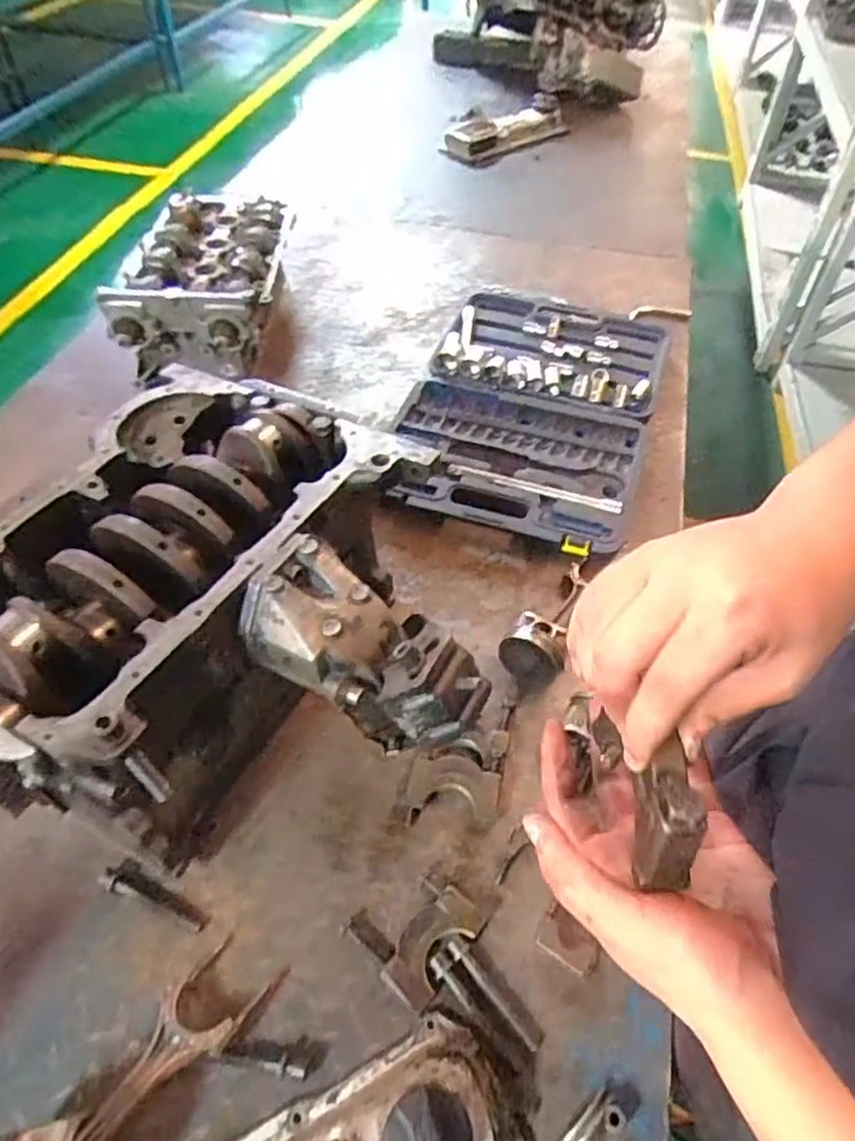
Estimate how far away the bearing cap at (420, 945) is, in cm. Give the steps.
Opposite edges: (488, 893), (404, 1002)
True size ≈ 12.7 cm
Size in the image = sqrt((488 - 404)^2 + (1002 - 893)^2) = 138 px
Focal length ≈ 670 px
Depth = focal length * true size / size in the image = 670 * 12.7 / 138 = 61.7 cm
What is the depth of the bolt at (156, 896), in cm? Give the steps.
Opposite edges: (103, 871), (210, 917)
True size ≈ 10.9 cm
Size in the image = sqrt((210 - 103)^2 + (917 - 871)^2) = 116 px
Depth = focal length * true size / size in the image = 670 * 10.9 / 116 = 63.0 cm
